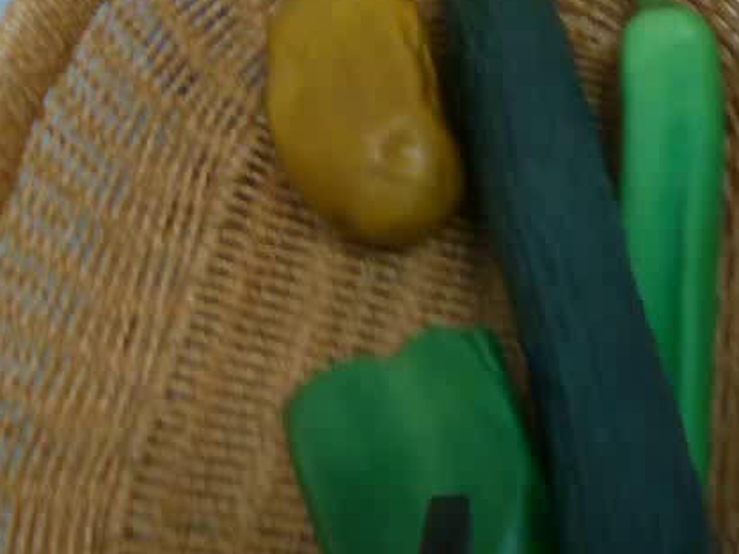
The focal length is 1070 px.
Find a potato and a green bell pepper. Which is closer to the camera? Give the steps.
Potato: at (357, 107), depth ≈ 32.9 cm
Green bell pepper: at (416, 462), depth ≈ 28.0 cm
Comparison: 28.0 < 32.9
Closer to the camera: green bell pepper
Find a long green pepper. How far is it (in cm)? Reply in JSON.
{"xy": [674, 206], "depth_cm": 31.6}
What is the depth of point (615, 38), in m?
0.36
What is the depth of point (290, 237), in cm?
36.8
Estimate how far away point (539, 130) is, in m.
0.30
